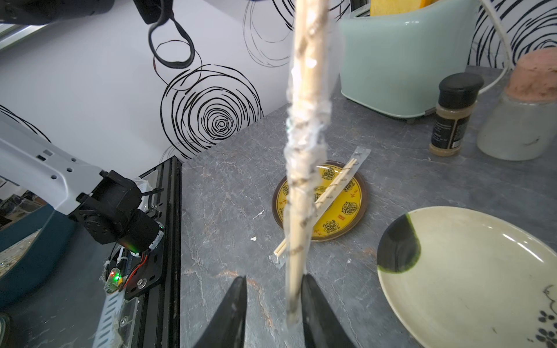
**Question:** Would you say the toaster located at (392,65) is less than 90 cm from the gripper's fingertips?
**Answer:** yep

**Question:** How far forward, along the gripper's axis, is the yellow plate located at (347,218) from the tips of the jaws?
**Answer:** 6.5 in

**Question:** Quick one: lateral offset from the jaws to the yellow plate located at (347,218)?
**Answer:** right: 4.2 in

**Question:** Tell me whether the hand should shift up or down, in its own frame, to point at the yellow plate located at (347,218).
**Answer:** down

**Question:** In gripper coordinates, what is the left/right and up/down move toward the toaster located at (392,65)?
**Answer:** right: 7.7 in, then up: 3.6 in

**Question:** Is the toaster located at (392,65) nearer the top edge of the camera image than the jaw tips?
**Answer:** yep

